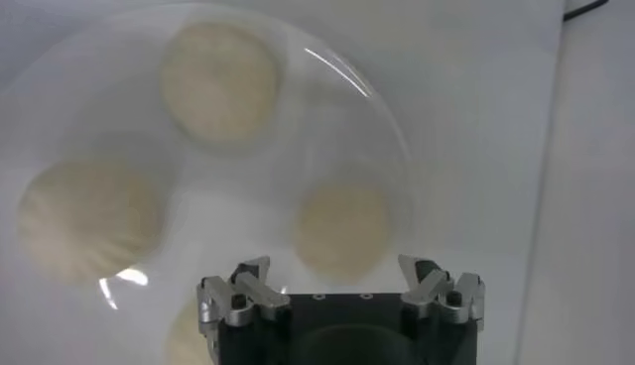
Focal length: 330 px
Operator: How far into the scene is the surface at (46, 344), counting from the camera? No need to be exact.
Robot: Somewhere near 23 centimeters.
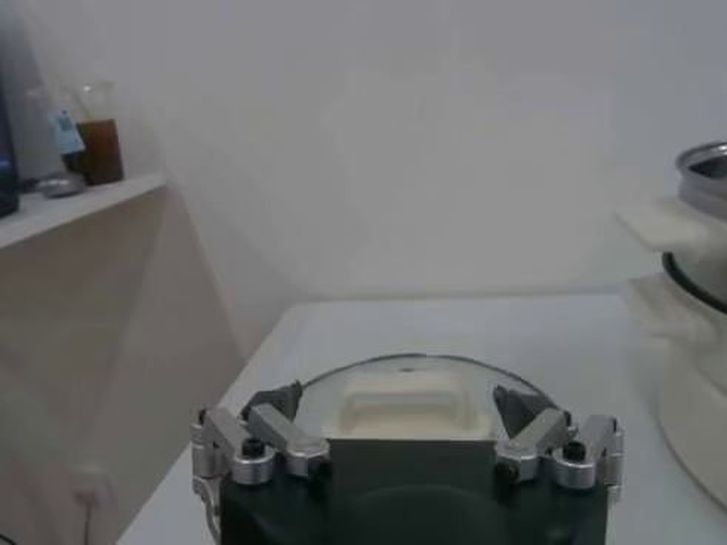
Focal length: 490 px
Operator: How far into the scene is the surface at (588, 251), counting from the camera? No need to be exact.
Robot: Somewhere near 61 centimeters.
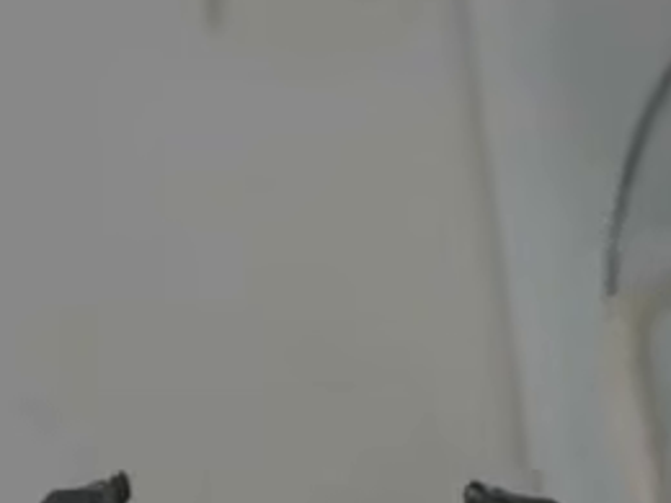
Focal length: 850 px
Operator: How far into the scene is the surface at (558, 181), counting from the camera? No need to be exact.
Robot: Somewhere near 47 centimeters.
